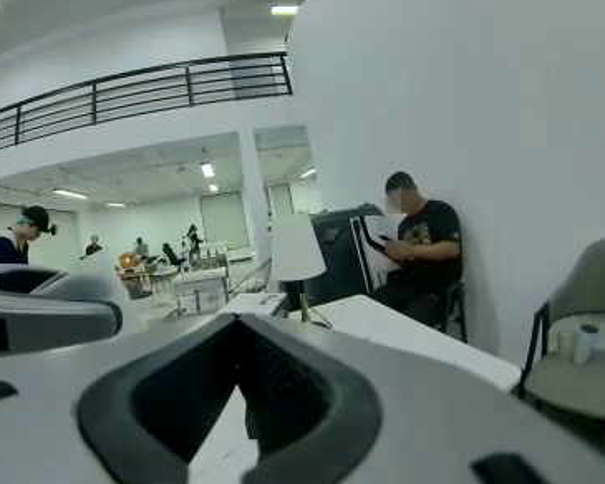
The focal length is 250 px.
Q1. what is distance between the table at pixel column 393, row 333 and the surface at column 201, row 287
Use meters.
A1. 3.02

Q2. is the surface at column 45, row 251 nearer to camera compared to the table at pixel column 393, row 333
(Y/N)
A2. N

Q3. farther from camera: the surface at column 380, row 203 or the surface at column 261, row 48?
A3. surface at column 261, row 48

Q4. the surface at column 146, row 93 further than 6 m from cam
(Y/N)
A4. N

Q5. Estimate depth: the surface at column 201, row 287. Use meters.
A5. 3.26

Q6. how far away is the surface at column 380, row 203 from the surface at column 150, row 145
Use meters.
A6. 2.92

